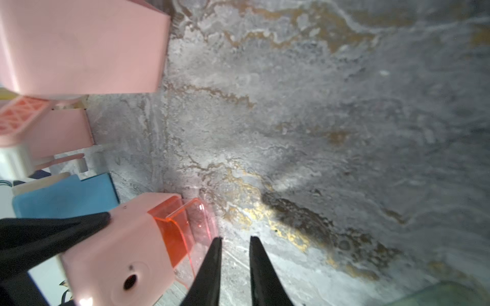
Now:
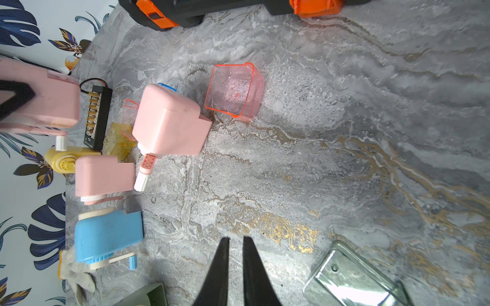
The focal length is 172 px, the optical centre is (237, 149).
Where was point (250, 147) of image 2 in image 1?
[250, 67]
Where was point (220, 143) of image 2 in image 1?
[191, 64]
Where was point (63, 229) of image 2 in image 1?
hidden
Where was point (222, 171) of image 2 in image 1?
[199, 121]
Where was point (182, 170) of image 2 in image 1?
[140, 119]
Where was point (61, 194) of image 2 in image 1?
hidden
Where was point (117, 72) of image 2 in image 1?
out of view
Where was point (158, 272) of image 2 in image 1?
hidden
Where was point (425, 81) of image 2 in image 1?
out of view
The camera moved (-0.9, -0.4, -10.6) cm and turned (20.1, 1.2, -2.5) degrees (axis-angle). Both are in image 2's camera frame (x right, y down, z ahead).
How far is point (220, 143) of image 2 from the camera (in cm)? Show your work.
In image 1: (191, 64)
Lens distortion: small, but non-square pixels can throw off triangulation
Depth by eye ≈ 23.4 cm
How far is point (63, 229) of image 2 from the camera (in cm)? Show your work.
In image 1: hidden, so can't triangulate
Depth by eye ≈ 55.2 cm
